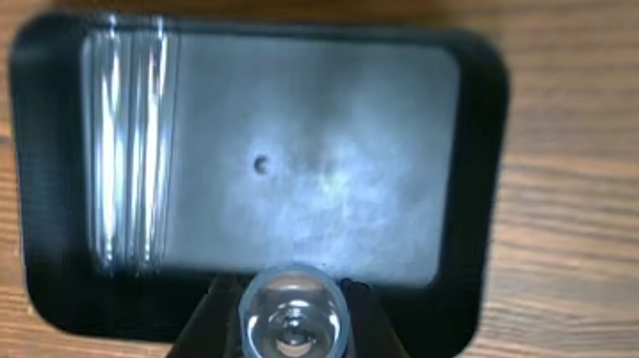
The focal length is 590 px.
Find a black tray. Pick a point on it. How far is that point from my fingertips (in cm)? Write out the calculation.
Where the fingertips would meet: pixel (292, 315), depth ≈ 9.9 cm
Black tray: pixel (331, 168), depth ≈ 25.6 cm
Ahead = object depth − fingertip depth = 25.6 − 9.9 = 15.7 cm
Right of the fingertips ≈ 1.8 cm
Down from the fingertips ≈ -1.6 cm
Distance = √(ahead² + right² + down²) = √(15.7² + 1.8² + (-1.6)²) = 15.9 cm
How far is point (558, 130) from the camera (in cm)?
24.6
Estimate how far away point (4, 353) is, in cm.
29.4
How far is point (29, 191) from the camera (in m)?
0.232
